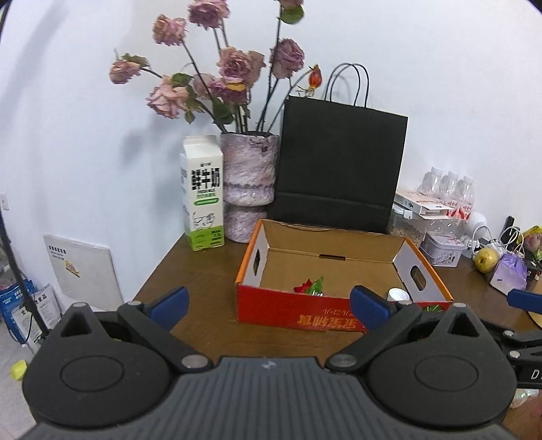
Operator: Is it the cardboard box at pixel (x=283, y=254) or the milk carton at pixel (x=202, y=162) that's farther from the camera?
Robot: The cardboard box.
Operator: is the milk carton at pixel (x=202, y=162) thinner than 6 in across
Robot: Yes.
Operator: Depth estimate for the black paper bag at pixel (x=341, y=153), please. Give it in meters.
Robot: 0.480 m.
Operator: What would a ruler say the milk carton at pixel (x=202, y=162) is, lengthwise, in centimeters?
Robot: 23.4 cm.
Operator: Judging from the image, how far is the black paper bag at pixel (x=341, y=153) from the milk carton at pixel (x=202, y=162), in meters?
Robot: 0.273 m.
